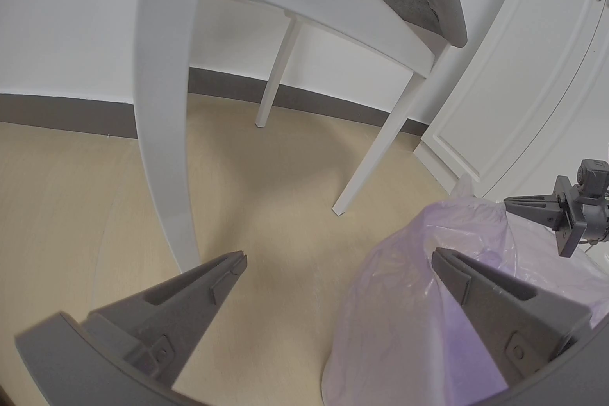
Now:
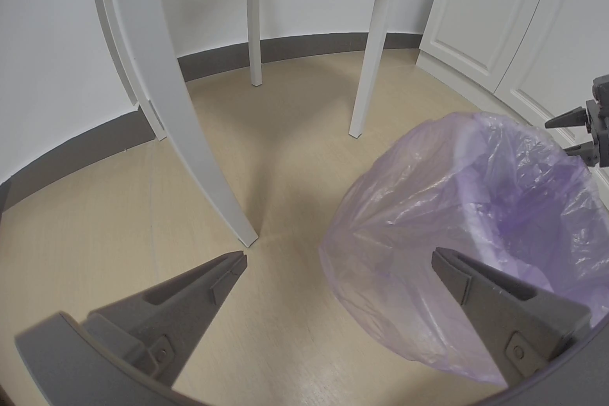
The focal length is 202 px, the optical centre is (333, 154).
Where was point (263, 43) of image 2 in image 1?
[280, 87]
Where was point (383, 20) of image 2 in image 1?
[403, 114]
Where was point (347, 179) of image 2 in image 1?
[316, 257]
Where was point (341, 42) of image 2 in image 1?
[352, 111]
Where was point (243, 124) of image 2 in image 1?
[232, 162]
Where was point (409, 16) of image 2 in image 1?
[421, 105]
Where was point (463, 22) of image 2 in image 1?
[468, 126]
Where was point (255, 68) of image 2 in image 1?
[264, 109]
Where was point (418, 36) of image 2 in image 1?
[424, 126]
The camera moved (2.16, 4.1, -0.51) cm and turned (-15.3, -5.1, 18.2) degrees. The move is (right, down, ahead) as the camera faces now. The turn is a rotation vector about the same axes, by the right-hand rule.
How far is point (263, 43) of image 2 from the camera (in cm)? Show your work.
Match in image 1: (280, 87)
Lens distortion: too large to triangulate
Depth: about 67.3 cm
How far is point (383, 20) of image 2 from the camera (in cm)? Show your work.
Match in image 1: (403, 114)
Lens distortion: too large to triangulate
Depth: about 29.7 cm
